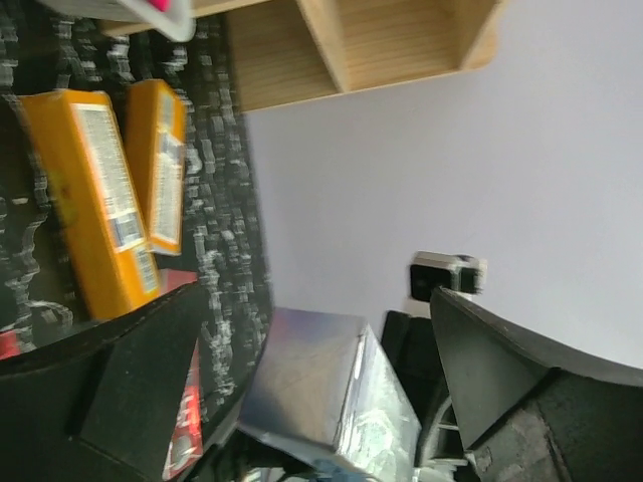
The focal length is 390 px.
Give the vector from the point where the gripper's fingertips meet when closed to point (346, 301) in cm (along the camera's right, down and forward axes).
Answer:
(5.3, 10.6, 71.5)

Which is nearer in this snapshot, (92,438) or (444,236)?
(92,438)

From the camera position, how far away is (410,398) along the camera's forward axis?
12.52 inches

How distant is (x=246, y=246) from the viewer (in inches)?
28.12

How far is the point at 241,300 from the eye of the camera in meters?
0.67

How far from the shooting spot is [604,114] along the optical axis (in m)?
0.73

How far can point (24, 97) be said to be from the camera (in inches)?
11.59

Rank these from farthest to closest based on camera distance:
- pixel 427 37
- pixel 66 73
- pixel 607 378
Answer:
pixel 427 37 > pixel 66 73 > pixel 607 378

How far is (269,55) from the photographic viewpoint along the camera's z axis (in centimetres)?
75.4

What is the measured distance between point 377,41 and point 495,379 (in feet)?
2.48

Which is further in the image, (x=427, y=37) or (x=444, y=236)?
(x=444, y=236)

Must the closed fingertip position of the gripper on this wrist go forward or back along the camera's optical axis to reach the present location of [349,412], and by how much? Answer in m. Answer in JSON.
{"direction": "back", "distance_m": 0.022}

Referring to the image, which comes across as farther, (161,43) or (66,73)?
(161,43)

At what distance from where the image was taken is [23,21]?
12.01 inches

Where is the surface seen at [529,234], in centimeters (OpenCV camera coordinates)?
(41.9, -2.1, 78.8)

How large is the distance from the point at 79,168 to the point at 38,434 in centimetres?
29.3

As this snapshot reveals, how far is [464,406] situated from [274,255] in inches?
30.17

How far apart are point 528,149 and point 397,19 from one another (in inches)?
13.96

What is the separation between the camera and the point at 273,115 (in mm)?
832

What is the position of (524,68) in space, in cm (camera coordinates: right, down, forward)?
(38.8, -33.8, 74.5)

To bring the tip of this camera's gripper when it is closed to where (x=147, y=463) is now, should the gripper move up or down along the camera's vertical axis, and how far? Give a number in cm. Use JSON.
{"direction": "down", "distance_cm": 3.8}

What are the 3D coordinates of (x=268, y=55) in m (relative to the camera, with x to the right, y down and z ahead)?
(-0.105, -0.366, 0.754)

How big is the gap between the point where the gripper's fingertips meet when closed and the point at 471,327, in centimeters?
5.9

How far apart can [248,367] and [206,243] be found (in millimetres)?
235

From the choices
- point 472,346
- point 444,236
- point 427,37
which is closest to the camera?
point 472,346

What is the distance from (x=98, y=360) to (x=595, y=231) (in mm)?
905

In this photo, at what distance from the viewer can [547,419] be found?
0.243 ft
